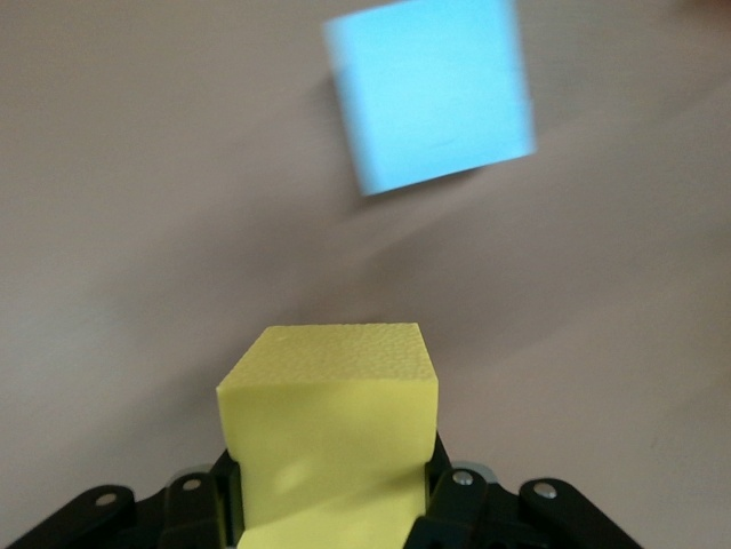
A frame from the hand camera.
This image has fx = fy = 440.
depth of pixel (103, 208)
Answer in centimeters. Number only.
22.2
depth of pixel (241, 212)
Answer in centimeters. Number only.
22.3
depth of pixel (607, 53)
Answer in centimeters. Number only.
20.8
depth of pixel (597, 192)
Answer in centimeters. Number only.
22.3
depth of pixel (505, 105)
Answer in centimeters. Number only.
15.9
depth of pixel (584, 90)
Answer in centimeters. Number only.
21.2
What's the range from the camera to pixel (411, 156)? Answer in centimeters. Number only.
16.3
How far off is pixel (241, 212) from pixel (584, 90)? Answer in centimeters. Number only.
17.8
